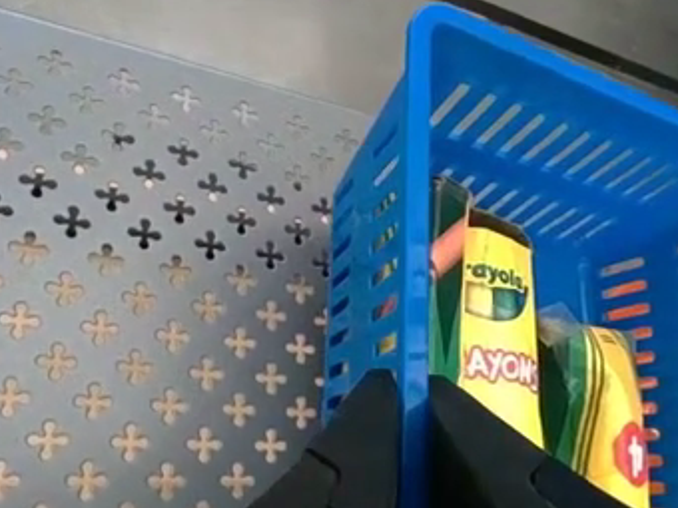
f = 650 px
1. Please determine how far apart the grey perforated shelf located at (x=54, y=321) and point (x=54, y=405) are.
roughly 1.8 cm
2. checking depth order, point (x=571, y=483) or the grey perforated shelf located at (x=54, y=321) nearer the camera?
point (x=571, y=483)
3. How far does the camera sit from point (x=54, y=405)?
roughly 12.8 cm
